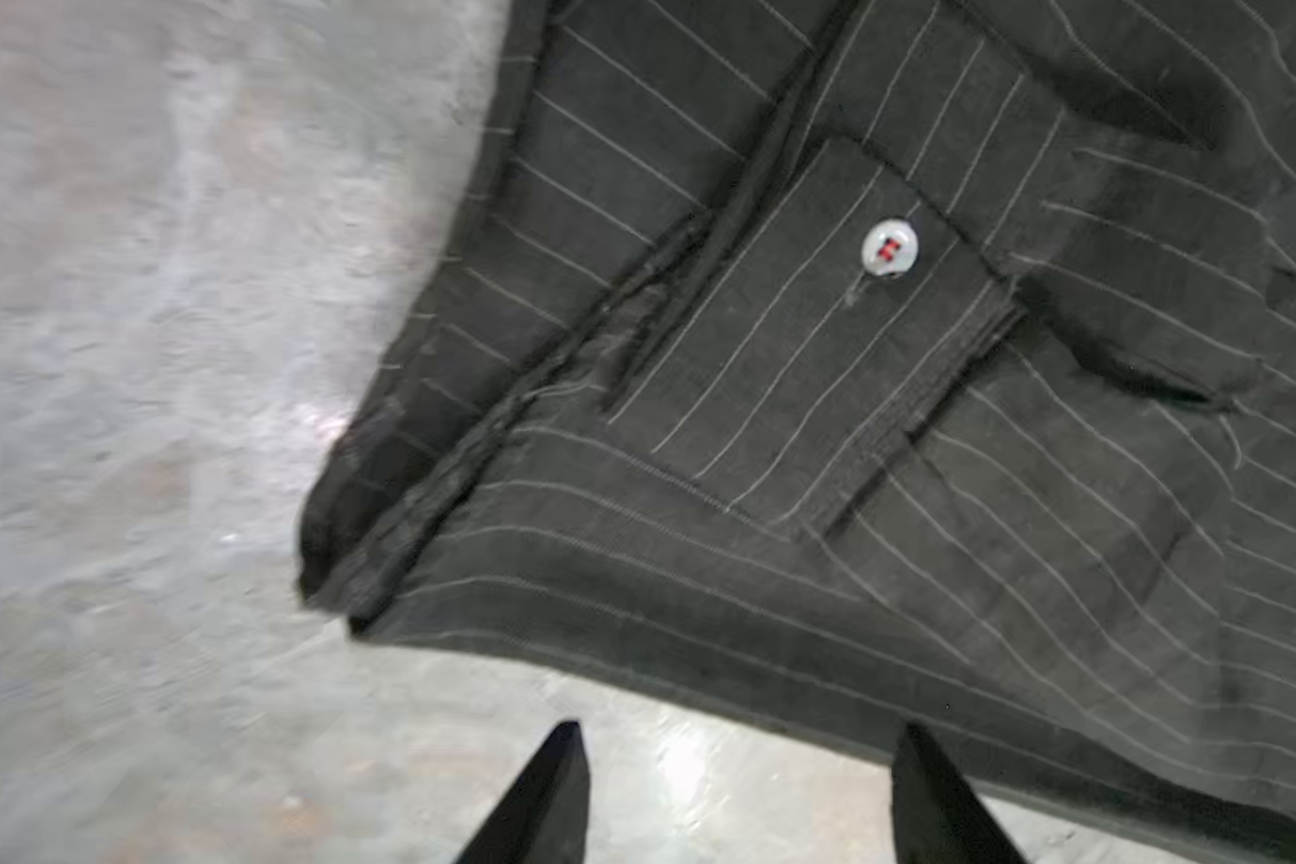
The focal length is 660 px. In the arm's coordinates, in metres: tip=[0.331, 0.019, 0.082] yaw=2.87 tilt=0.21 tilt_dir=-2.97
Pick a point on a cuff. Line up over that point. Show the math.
Cuff: at (827, 344)
Where the gripper would land: (675, 480)
Gap right in the picture ≈ 0.036 m
Gap up in the picture ≈ 0.033 m
Picture right, in the arm's axes = (cos(yaw), sin(yaw)) = (cos(2.87), sin(2.87)) = (-0.963, 0.268)
Picture up, in the arm's axes = (-sin(yaw), cos(yaw)) = (-0.268, -0.963)
Move = gap right × picture right + gap up × picture up = 0.036 × (-0.963, 0.268) + 0.033 × (-0.268, -0.963) = (-0.044, -0.022) m
Target = tip + move = (0.331, 0.019) + (-0.044, -0.022) = (0.287, -0.003) m
Distance to move = √((-0.044)² + (-0.022)²) = 0.049 m
Lined up to begin with (within 0.02 m)? 0.049 ≥ 0.02, so no
